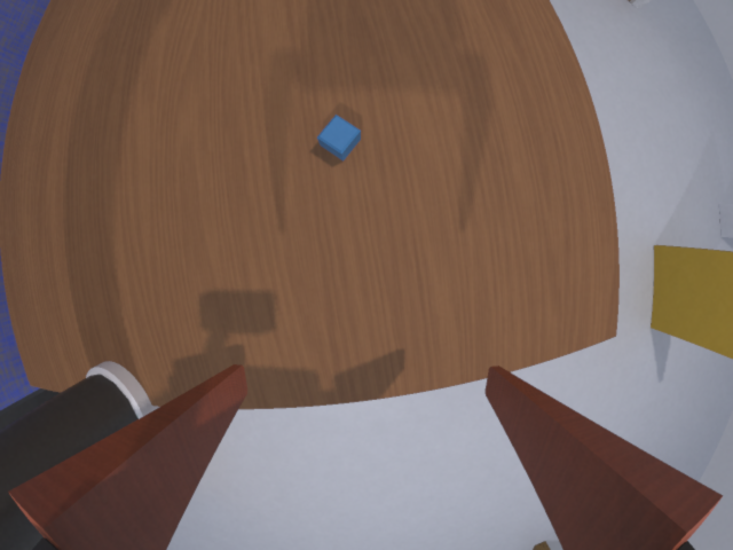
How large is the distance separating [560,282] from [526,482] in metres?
1.588

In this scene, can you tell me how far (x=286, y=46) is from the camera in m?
0.171

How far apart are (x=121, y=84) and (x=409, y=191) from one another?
0.293 m

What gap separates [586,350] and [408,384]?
4.211 ft

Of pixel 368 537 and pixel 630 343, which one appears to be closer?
pixel 630 343

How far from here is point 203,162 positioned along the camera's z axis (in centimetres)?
18.1

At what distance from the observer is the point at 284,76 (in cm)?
17.4

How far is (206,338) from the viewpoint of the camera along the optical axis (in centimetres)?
19.7

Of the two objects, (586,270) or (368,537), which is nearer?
(586,270)

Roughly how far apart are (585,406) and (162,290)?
5.403ft

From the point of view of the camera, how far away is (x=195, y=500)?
3.644 feet

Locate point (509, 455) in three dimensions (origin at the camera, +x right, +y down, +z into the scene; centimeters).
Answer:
(66.9, 84.6, 108.0)

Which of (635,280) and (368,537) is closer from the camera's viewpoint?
(635,280)

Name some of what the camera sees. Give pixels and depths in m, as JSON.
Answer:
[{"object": "cube", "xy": [339, 138], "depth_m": 0.163}]

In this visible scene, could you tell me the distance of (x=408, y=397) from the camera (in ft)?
3.365

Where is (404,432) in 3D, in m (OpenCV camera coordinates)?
(0.153, 0.628, 1.046)

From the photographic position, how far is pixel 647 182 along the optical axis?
0.930 metres

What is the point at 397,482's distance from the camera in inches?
42.68
